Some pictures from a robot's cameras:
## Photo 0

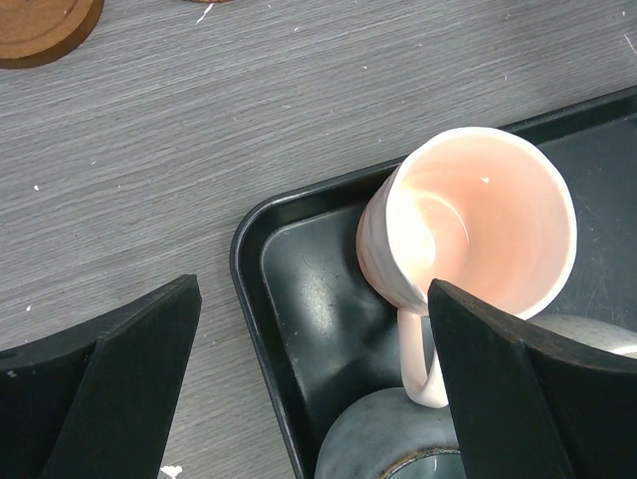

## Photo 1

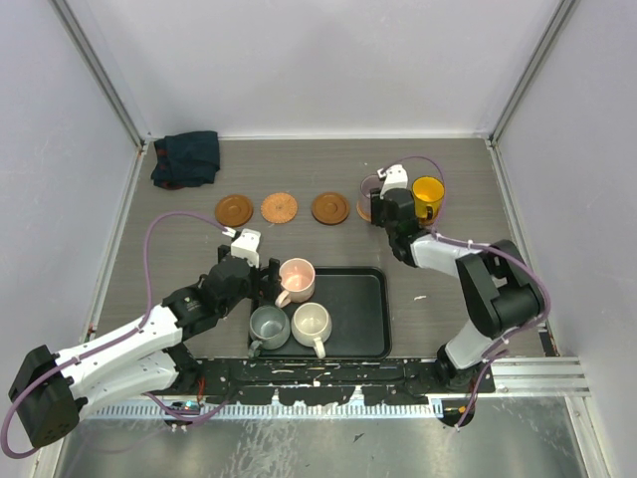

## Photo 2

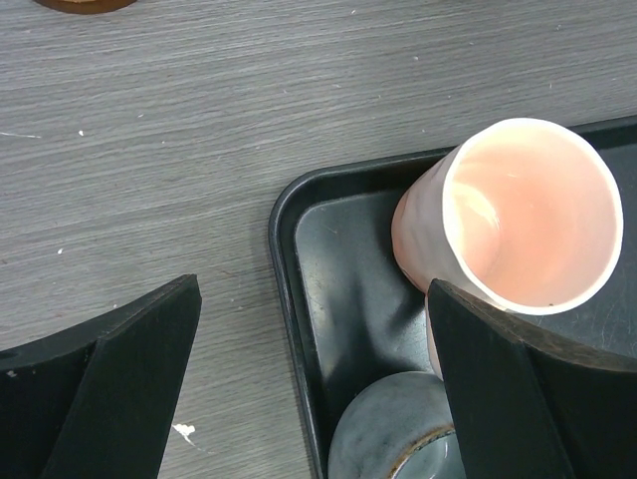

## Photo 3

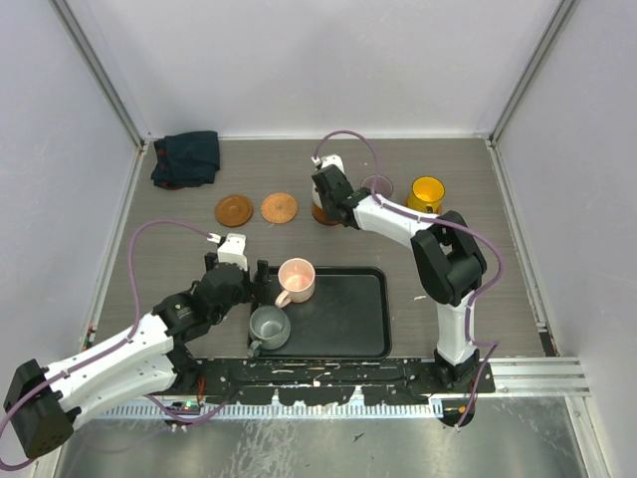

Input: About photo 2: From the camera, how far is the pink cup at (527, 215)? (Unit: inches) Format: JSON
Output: {"result_in": 8.8}
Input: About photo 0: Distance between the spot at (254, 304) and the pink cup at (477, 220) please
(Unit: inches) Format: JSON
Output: {"result_in": 5.5}
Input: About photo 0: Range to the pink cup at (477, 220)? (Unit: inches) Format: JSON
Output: {"result_in": 9.1}
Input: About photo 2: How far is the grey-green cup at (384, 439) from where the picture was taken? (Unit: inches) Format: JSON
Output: {"result_in": 6.4}
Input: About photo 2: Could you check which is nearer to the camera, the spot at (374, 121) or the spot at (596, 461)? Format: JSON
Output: {"result": "spot at (596, 461)"}
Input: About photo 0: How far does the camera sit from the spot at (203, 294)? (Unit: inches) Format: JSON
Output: {"result_in": 9.4}
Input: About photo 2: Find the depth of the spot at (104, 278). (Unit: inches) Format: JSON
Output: {"result_in": 9.0}
